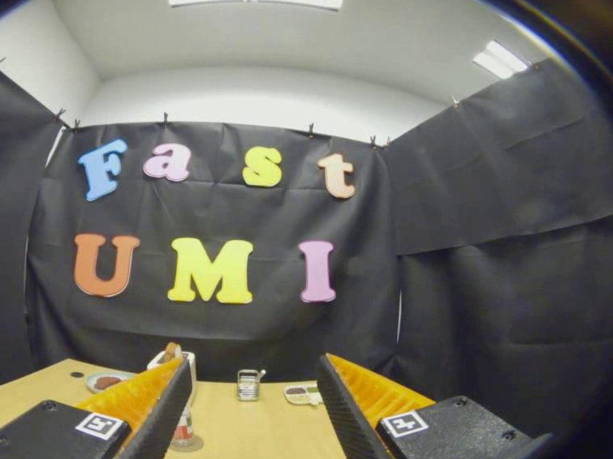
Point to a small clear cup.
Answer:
[248,383]

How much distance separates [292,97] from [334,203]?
1007 millimetres

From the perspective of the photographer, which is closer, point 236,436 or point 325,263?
point 236,436

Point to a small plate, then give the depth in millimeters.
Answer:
(102,381), 545 millimeters

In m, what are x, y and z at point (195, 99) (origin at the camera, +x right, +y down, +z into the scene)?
(-0.679, -1.038, 1.481)

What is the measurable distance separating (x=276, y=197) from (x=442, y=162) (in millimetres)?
839

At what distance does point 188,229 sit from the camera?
42.67 inches

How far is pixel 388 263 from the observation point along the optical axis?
126.5 centimetres

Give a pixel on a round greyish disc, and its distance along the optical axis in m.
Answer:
[195, 444], 0.355 m

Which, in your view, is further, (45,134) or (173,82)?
(173,82)

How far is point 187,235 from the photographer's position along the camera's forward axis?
3.510 feet

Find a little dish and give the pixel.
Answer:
(302, 396)

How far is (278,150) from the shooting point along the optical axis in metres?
1.39

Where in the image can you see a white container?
(157,361)

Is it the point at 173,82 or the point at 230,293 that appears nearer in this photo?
the point at 230,293

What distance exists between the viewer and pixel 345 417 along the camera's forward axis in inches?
3.41

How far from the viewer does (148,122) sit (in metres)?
1.26

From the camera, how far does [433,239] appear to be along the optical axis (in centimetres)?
111.0

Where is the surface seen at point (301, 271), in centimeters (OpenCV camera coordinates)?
(-1.8, 20.3, 112.6)

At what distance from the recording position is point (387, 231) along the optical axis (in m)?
1.34

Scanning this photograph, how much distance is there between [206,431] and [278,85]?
7.255 ft

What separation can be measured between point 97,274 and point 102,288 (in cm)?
7.9
